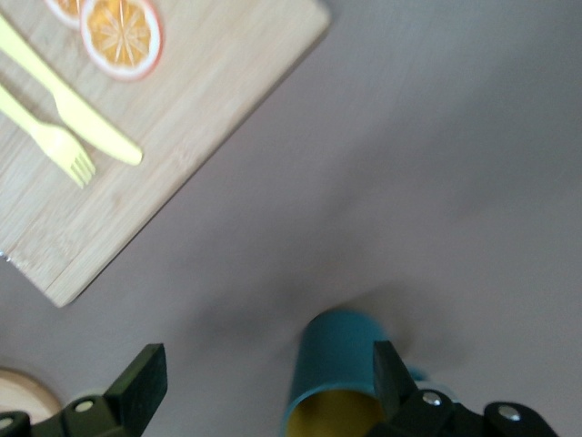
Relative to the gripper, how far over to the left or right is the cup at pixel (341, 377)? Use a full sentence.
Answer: The lateral move that lines the hand up with the cup at pixel (341, 377) is 0.039m right.
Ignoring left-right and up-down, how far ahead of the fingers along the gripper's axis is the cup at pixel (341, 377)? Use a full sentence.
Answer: Along the gripper's pointing direction, the cup at pixel (341, 377) lies ahead of the fingertips by 0.032m.
